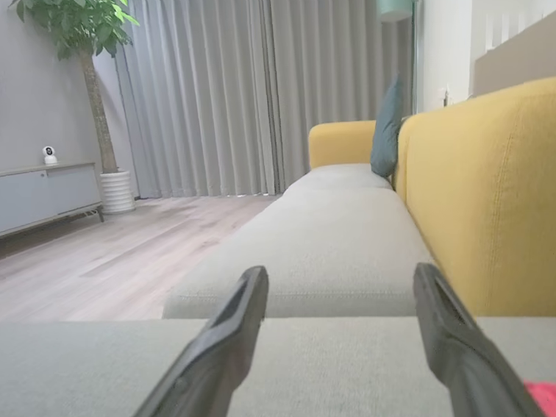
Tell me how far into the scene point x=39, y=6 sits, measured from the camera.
3.18 metres.
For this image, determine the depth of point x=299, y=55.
3.77 metres.
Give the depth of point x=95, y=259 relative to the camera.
2.21 metres.
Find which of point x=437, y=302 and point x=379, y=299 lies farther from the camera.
Point x=379, y=299.
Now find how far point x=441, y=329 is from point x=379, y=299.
0.57 metres.
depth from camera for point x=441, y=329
0.08 metres.
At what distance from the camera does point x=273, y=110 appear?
3.91 metres.
